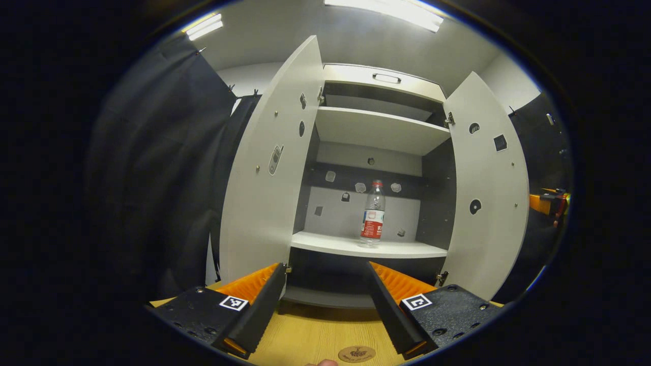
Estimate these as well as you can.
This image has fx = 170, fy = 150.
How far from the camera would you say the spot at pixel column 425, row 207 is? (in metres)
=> About 0.563 m
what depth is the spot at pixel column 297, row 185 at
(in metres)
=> About 0.367 m
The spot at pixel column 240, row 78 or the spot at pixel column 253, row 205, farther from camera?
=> The spot at pixel column 240, row 78
